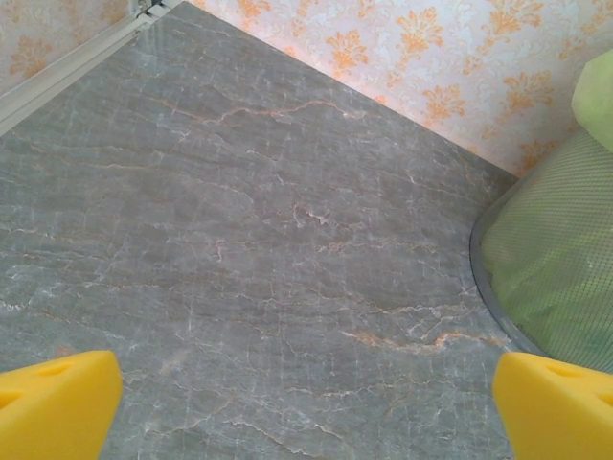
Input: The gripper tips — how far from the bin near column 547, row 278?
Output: 0.316 m
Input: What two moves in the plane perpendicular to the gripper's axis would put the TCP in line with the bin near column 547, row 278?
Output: right by 0.210 m / down by 0.107 m
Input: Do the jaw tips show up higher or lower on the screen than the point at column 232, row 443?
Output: higher
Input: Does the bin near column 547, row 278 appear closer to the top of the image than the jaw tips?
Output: yes
